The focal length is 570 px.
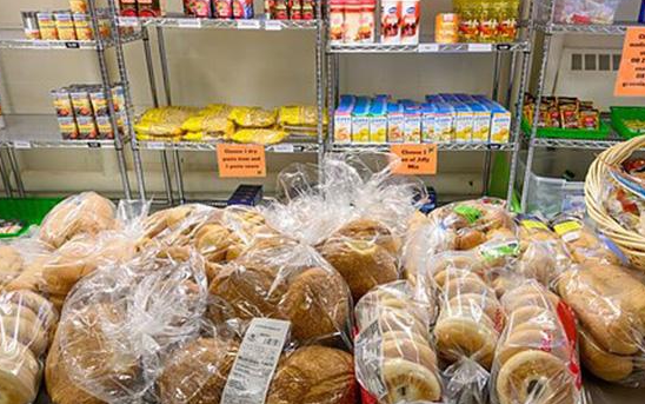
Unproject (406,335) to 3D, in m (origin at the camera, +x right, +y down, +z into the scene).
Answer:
(0.11, 0.17, 0.72)

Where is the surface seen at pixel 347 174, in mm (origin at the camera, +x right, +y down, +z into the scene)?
(58, -57, 1248)

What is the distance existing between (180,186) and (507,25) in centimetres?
199

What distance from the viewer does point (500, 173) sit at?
10.1 feet

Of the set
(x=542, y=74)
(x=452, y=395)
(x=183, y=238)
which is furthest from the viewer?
(x=542, y=74)

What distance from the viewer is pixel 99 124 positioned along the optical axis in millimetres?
2789

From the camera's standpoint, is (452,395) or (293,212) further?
(293,212)

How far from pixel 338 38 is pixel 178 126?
86 cm

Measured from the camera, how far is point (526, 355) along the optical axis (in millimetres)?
669

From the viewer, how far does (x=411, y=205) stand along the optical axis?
1.17m

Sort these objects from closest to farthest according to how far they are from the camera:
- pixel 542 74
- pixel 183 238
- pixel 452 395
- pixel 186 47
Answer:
pixel 452 395
pixel 183 238
pixel 542 74
pixel 186 47

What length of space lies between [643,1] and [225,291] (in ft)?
7.96

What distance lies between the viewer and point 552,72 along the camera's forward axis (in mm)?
3014

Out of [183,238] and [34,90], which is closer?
[183,238]

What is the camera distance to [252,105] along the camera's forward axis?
3278mm

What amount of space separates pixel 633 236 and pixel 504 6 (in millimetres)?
1830

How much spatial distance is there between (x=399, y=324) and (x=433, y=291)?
4.8 inches

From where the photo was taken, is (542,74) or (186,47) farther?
(186,47)

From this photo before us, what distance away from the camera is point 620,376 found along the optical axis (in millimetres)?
763

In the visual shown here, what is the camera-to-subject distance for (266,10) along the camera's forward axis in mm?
2587

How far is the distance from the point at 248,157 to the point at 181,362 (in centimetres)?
196

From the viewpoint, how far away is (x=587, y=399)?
2.49 ft

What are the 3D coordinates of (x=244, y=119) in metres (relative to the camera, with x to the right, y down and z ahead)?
(-0.36, -0.39, 2.81)
